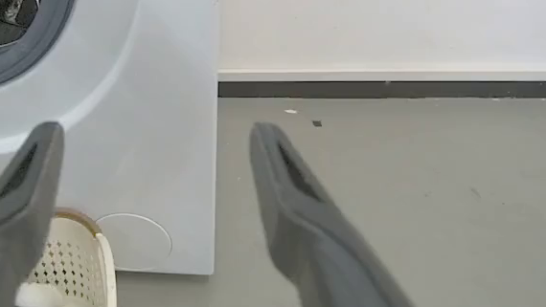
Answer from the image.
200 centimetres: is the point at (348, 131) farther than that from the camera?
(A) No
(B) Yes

(A)

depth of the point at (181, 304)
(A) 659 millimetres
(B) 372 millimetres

(A)

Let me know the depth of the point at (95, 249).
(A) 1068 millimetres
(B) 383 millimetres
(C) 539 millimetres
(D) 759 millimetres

(C)

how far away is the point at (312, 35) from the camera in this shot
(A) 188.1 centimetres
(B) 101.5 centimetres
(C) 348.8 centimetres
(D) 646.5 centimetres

(B)

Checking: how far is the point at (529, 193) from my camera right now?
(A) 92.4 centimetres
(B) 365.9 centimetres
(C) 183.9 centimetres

(A)

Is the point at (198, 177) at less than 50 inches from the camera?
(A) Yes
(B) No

(A)

